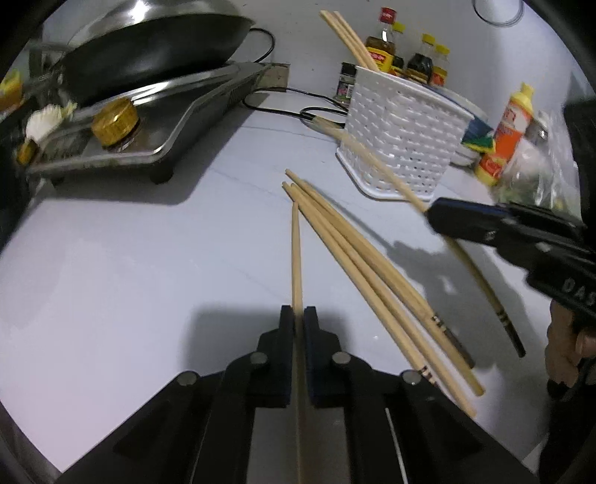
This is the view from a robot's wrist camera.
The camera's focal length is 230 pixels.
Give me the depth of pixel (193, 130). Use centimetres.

19.3 cm

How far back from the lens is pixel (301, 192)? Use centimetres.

19.8 cm

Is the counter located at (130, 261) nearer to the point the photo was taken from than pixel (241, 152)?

yep

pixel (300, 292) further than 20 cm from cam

nope

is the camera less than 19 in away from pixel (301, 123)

yep

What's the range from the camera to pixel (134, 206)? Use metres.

0.173 m

